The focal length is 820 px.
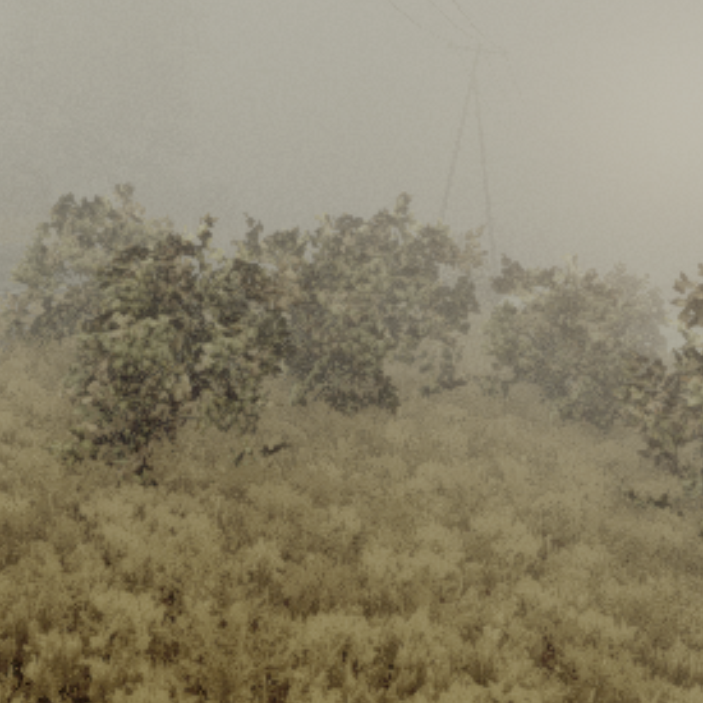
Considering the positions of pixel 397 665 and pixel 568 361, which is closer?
pixel 397 665

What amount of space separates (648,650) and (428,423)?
567 cm

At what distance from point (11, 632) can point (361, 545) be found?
3867mm

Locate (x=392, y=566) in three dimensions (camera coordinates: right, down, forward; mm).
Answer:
(386, 1979, 7946)

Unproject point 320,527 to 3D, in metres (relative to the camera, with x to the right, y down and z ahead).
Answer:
(-0.31, 1.77, 8.64)

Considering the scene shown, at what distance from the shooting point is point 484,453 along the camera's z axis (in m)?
13.0

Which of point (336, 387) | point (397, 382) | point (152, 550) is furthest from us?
point (397, 382)

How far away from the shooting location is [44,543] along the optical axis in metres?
7.69

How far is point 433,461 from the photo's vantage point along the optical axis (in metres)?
11.7

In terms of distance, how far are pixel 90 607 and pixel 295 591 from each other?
166 cm

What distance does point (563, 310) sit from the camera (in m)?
14.7

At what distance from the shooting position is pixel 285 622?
630 cm

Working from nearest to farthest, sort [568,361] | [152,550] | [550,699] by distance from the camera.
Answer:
1. [550,699]
2. [152,550]
3. [568,361]

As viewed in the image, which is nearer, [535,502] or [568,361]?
[535,502]

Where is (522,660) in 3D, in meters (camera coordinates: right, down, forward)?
(1.37, 2.43, 6.82)

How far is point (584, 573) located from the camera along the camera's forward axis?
8828 mm

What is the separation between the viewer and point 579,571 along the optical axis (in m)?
8.85

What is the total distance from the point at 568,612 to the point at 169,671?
3575 mm

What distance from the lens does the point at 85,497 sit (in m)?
9.54

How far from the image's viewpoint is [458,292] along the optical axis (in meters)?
15.2

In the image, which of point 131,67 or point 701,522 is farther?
point 131,67
